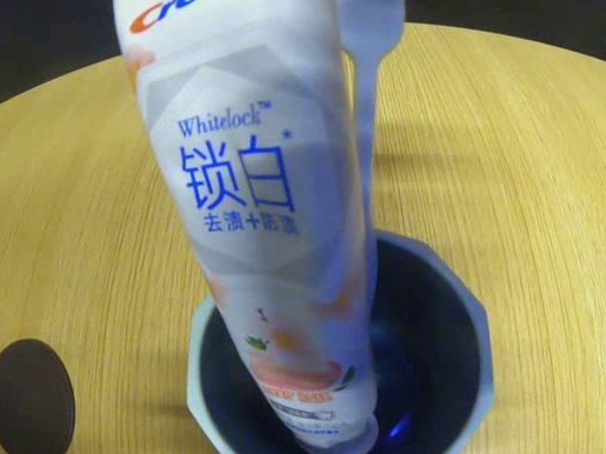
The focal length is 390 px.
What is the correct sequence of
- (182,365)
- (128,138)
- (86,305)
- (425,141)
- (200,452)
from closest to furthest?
1. (200,452)
2. (182,365)
3. (86,305)
4. (425,141)
5. (128,138)

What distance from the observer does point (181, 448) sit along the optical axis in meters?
0.149

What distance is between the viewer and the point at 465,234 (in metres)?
0.198

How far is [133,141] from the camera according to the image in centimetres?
26.5

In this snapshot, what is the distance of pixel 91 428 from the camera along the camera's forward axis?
15.6cm

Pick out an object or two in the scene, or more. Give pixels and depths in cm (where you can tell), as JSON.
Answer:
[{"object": "toothpaste", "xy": [258, 180]}, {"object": "dark round coaster", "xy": [30, 402], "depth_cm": 16.5}, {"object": "bench", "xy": [591, 344], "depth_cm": 15.5}, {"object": "toothbrush", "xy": [366, 51]}, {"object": "cup", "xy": [458, 409]}]

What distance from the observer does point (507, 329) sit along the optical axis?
0.166 meters

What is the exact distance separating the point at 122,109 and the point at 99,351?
0.229 metres

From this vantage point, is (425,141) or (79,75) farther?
(79,75)

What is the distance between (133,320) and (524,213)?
239 millimetres

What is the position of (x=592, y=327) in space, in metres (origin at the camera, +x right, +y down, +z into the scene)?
(0.164, 0.055, 0.160)

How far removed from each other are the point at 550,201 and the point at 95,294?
0.949 feet

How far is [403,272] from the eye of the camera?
10.4cm

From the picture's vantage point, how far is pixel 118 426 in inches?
6.16

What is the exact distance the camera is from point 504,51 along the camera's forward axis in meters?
0.305

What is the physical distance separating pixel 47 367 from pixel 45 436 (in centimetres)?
4.9

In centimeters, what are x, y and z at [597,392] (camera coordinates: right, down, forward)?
(16.2, 9.2, 14.0)

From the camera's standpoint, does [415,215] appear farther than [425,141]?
No
